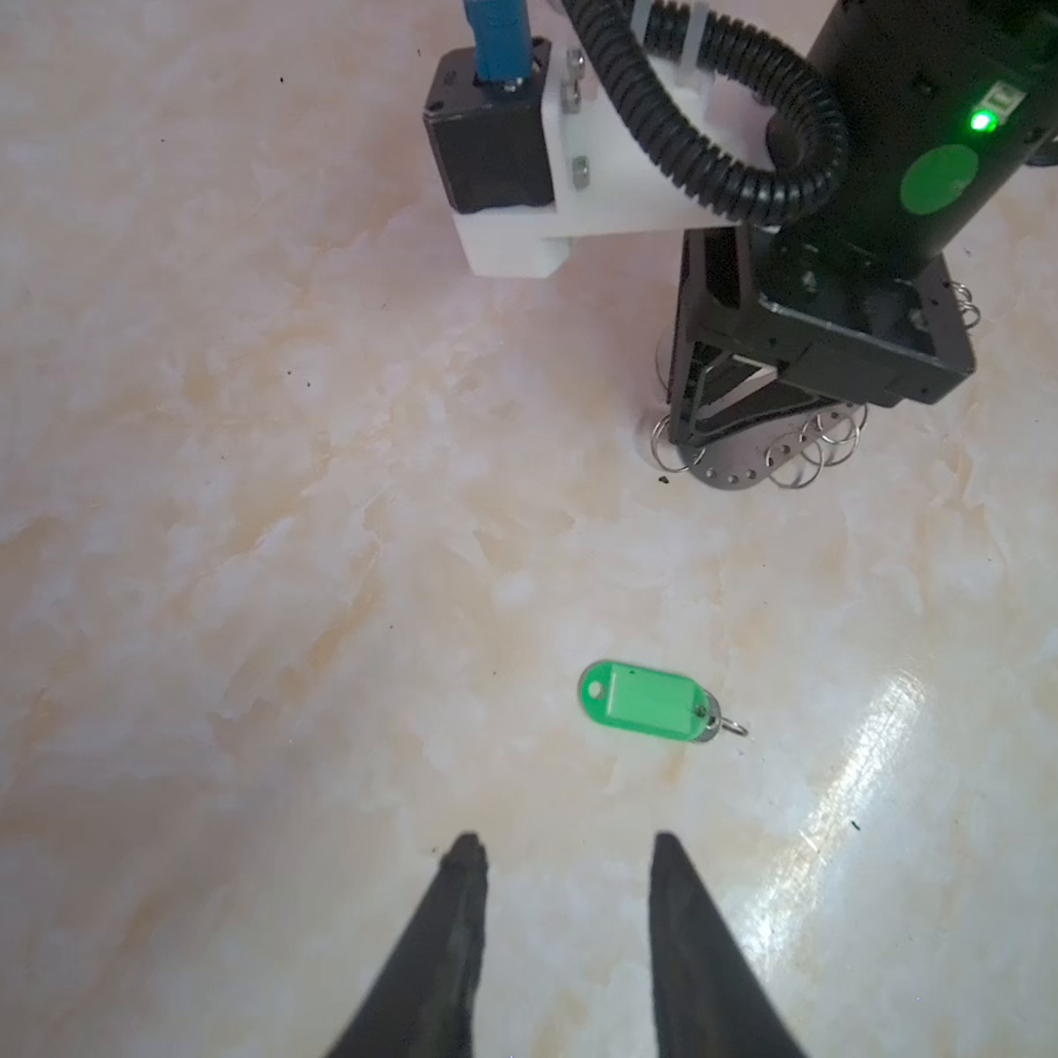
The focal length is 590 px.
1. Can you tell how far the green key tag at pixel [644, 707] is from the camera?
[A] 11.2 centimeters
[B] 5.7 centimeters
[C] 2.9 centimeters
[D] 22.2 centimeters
[D]
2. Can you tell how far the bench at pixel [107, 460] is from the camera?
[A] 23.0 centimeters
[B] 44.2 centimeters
[A]
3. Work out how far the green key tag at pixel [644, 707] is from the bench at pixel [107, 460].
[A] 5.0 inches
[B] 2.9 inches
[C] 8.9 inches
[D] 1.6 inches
[C]
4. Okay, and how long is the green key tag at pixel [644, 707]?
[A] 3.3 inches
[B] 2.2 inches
[B]
